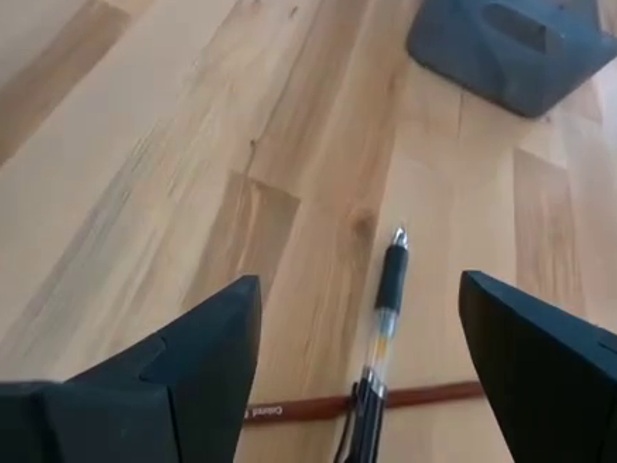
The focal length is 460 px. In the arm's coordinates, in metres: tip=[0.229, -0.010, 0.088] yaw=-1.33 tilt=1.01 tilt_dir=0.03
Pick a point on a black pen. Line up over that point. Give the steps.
Black pen: at (370, 393)
Going straight down, the gripper lands at: (264, 395)
Offset right in the image ≈ 0.044 m
Offset up in the image ≈ 0.004 m
Image right, in the arm's axes = (cos(yaw), sin(yaw)) = (cos(-1.33), sin(-1.33)) = (0.238, -0.971)
Image up, in the arm's axes = (-sin(yaw), cos(yaw)) = (0.971, 0.238)
Move = offset right × image right + offset up × image up = 0.044 × (0.238, -0.971) + 0.004 × (0.971, 0.238) = (0.014, -0.042) m
Goal = tip + move = (0.229, -0.010) + (0.014, -0.042) = (0.243, -0.052) m
Distance to move = √(0.014² + (-0.042)²) = 0.044 m
Lined up already (within 0.02 m)? 0.044 ≥ 0.02, so no
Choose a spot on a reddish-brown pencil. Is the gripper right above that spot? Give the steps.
Reddish-brown pencil: at (319, 408)
Going straight down, the gripper lands at: (264, 395)
Offset right in the image ≈ 0.023 m
Offset up in the image ≈ -0.004 m
Image right, in the arm's axes = (cos(yaw), sin(yaw)) = (cos(-1.33), sin(-1.33)) = (0.238, -0.971)
Image up, in the arm's axes = (-sin(yaw), cos(yaw)) = (0.971, 0.238)
Move = offset right × image right + offset up × image up = 0.023 × (0.238, -0.971) + (-0.004) × (0.971, 0.238) = (0.002, -0.023) m
Goal = tip + move = (0.229, -0.010) + (0.002, -0.023) = (0.231, -0.033) m
Distance to move = √(0.002² + (-0.023)²) = 0.023 m
Lined up (within 0.02 m)? 0.023 ≥ 0.02, so no
